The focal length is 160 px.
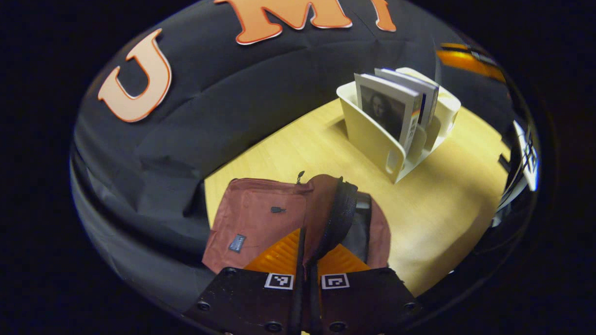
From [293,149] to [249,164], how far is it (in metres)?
0.167

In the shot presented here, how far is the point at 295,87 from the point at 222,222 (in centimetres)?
49.7

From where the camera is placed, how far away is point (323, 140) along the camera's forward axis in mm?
494

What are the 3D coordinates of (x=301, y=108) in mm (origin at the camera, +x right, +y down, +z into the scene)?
(12, -250, 546)

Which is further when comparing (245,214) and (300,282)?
(245,214)

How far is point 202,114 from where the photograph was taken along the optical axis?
1.206 ft

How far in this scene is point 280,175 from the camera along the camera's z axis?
1.516 feet

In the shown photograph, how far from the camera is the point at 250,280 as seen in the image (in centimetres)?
5.7

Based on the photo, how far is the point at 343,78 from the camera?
19.47 inches

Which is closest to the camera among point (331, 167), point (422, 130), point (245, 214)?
point (422, 130)

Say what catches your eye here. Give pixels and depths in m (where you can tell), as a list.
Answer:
- white bookshelf (369, 137): 0.330 m
- light wooden table (445, 200)
- portrait-cover book (384, 110): 0.273 m
- rust-red schoolbag (257, 220): 0.320 m

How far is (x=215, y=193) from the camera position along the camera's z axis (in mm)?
504

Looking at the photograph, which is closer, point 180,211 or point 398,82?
point 398,82

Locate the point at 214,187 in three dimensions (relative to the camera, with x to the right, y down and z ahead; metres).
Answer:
(-0.314, 0.086, 0.525)

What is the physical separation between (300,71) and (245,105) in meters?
0.207

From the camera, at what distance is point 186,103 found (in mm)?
318

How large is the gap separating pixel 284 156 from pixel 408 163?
378 millimetres

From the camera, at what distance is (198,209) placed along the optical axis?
0.542 metres
